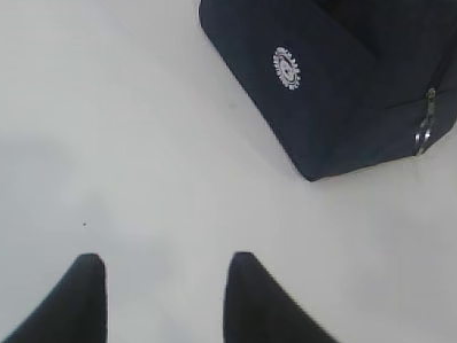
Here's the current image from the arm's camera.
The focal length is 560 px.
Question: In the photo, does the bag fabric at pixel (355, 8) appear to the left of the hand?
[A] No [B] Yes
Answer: [A] No

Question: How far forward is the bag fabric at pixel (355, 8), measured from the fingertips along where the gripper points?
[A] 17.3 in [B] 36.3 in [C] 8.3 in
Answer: [C] 8.3 in

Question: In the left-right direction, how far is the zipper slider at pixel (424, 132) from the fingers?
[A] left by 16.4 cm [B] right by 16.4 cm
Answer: [B] right by 16.4 cm

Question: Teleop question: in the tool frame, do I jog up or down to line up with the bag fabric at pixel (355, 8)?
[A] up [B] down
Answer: [A] up

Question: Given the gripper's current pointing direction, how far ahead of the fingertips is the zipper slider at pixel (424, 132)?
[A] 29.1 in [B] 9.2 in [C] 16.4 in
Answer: [B] 9.2 in

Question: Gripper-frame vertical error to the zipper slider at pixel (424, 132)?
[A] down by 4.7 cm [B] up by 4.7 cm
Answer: [A] down by 4.7 cm

